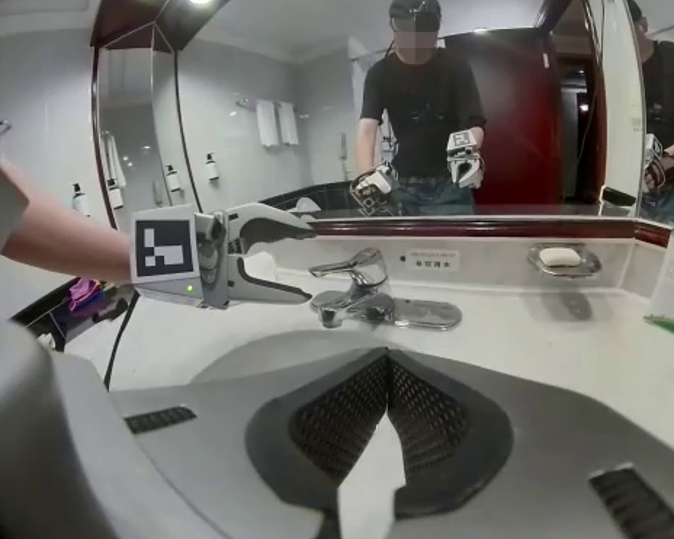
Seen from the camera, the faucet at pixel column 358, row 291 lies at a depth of 31.3 centimeters.
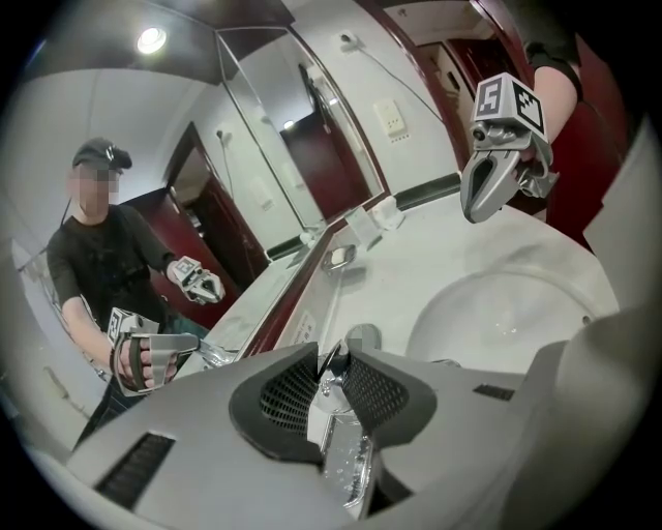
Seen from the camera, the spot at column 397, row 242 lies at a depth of 47.7 centimeters.
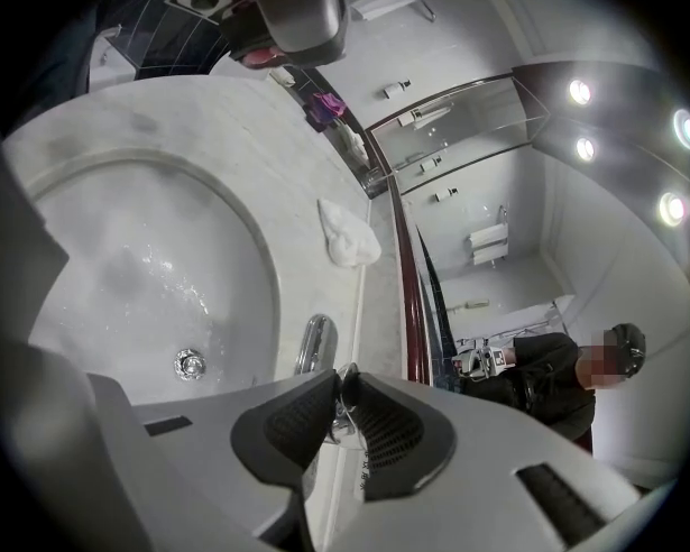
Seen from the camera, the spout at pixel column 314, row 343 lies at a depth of 22.4 centimeters.
